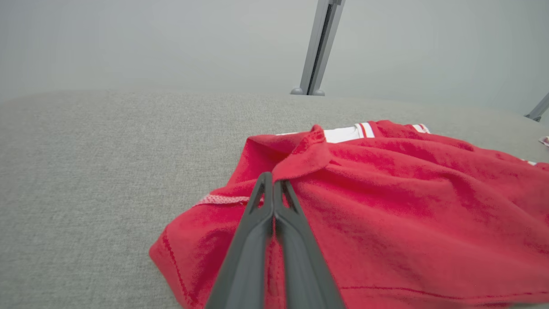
Tell me the distance from the viewpoint to the spot at pixel (70, 135). Report lengths in m.
Answer:
around 0.230 metres
From the camera's point of view, which is nearer: the spot at pixel (441, 201) or the spot at pixel (143, 158)?
Answer:
the spot at pixel (441, 201)
Length of the straight line joining the spot at pixel (143, 158) and the spot at pixel (429, 85)? Report lengths in m.
Answer:
around 0.899 metres
Please tell me the depth of the spot at pixel (166, 96) as seen from the camera. Report lengths in m.
Answer:
around 0.327 metres
From the viewpoint of this shot, is the spot at pixel (111, 36) under 1 metre away?
Answer:
yep
distance from camera to the spot at pixel (429, 85)? Report lengths in m.
Answer:
around 0.763 metres
Give the depth of the spot at pixel (129, 241) relative to the camera. Report lengths in m.
Answer:
around 0.149 metres
